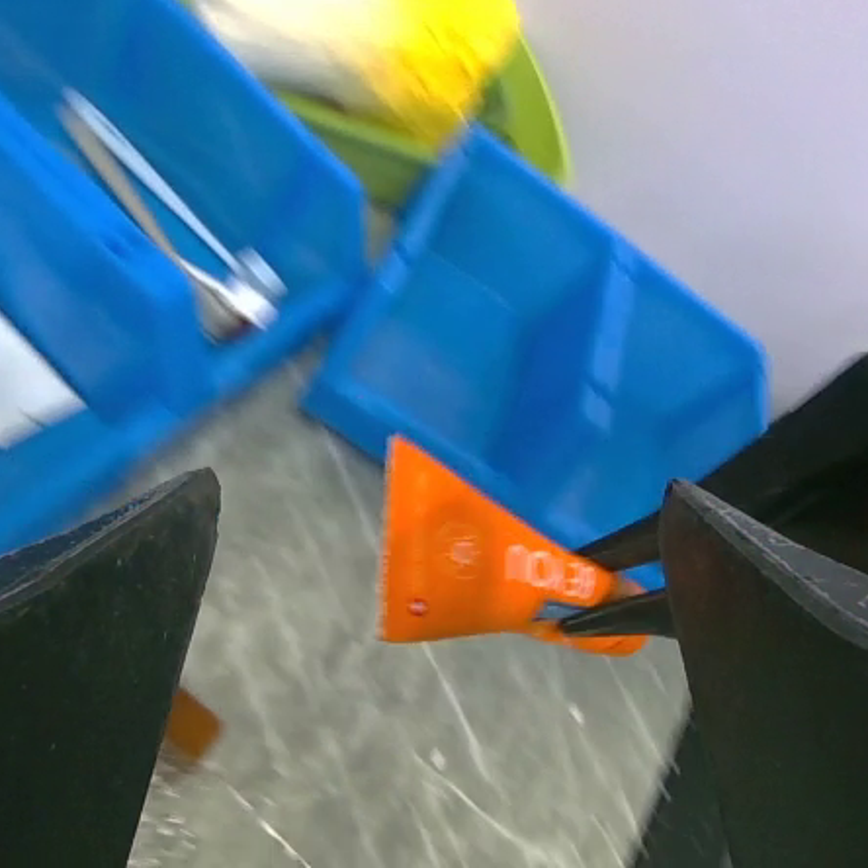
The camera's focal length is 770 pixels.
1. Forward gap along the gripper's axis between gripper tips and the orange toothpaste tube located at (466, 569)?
Approx. 0.5 cm
